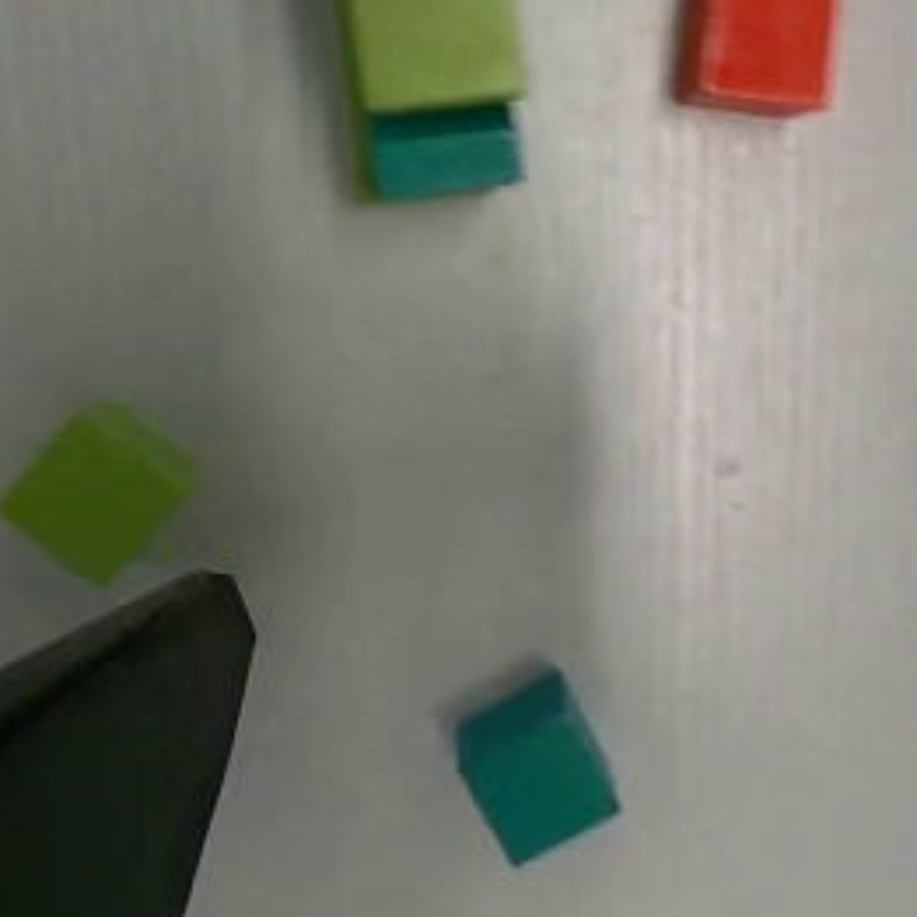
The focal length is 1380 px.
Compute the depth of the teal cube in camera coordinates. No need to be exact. Roughly 27 centimetres
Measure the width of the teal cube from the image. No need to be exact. Roughly 3 centimetres
